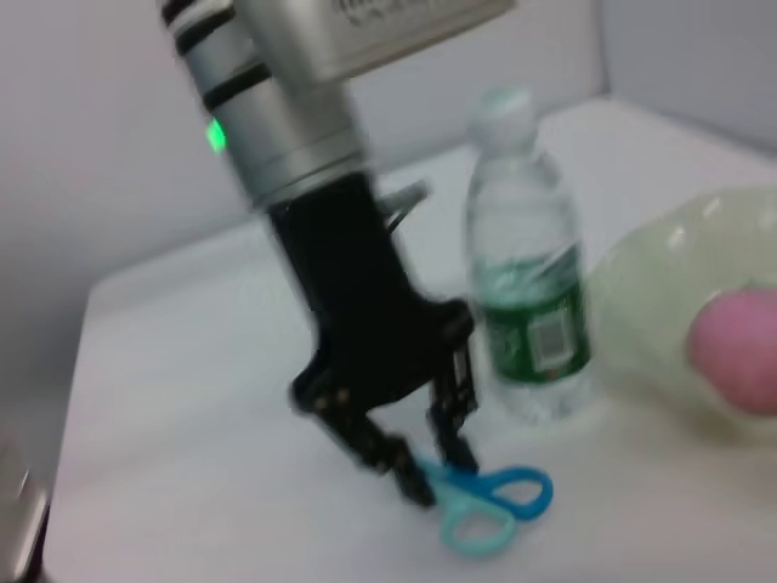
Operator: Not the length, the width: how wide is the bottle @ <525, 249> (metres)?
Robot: I'd estimate 0.059 metres.
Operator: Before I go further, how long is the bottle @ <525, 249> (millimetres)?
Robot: Best guess, 186 millimetres.
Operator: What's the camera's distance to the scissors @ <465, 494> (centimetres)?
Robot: The depth is 37.5 centimetres.
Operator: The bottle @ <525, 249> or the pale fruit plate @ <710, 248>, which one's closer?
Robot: The nearer one is the bottle.
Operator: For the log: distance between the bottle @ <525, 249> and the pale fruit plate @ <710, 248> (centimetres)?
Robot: It comes to 16.1 centimetres.
